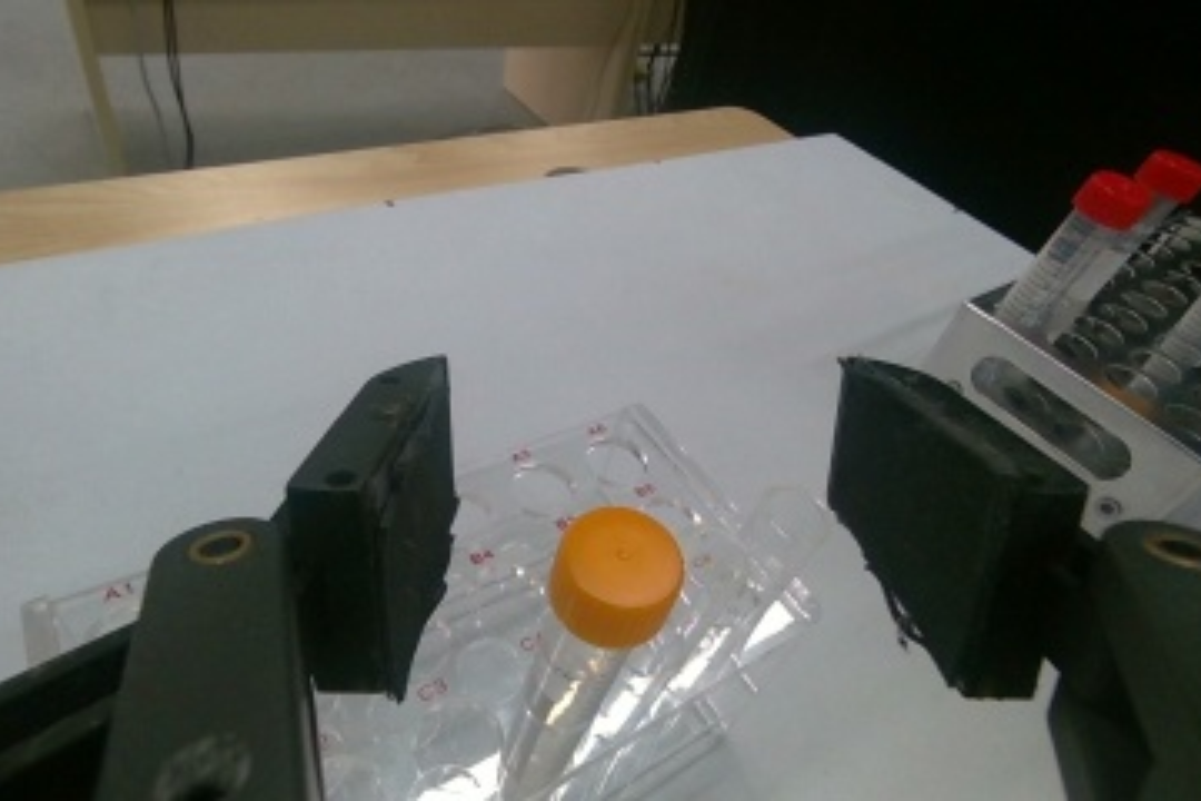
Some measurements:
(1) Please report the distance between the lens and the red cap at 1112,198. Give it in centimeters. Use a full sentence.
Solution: The distance between the lens and the red cap at 1112,198 is 24.8 centimeters.
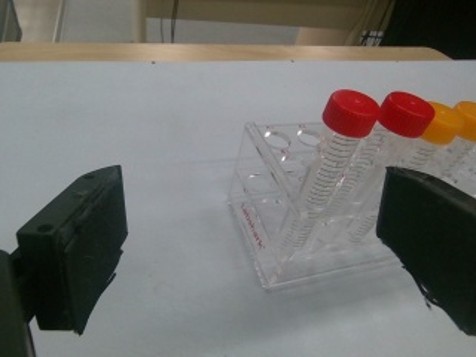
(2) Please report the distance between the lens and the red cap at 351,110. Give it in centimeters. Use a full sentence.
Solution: The distance between the lens and the red cap at 351,110 is 12.7 centimeters.
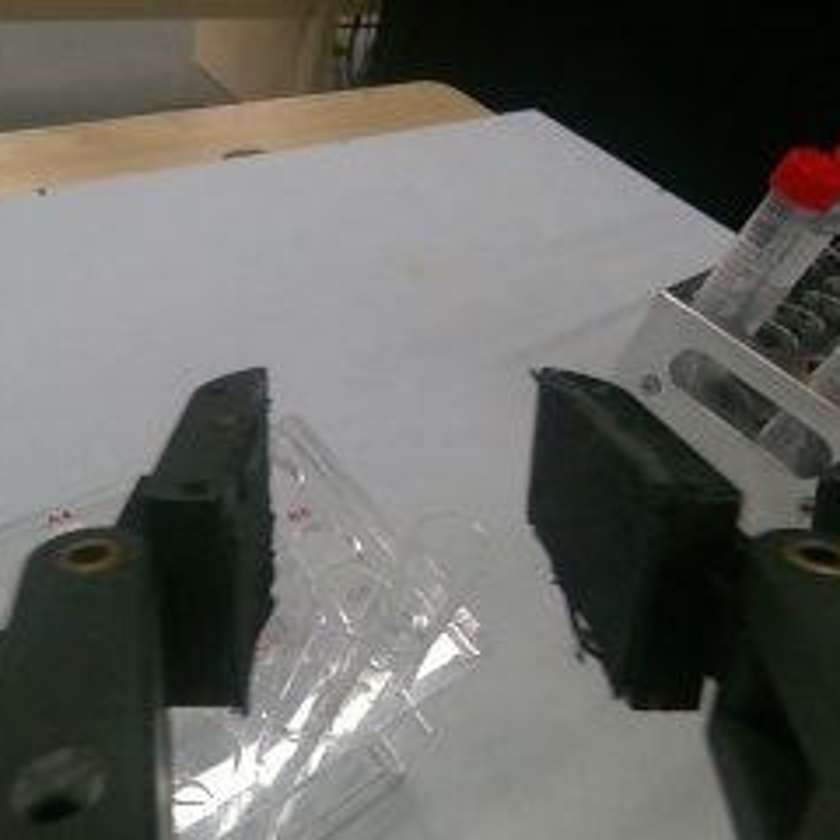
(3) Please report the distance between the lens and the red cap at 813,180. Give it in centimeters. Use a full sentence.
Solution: The distance between the lens and the red cap at 813,180 is 24.1 centimeters.
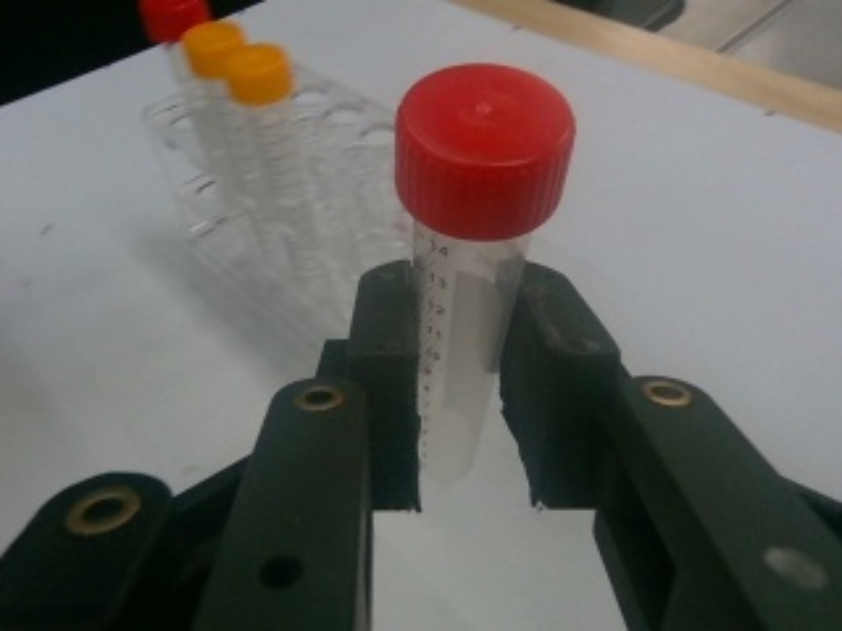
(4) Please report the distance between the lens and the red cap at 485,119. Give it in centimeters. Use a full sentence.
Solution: The distance between the lens and the red cap at 485,119 is 6.2 centimeters.
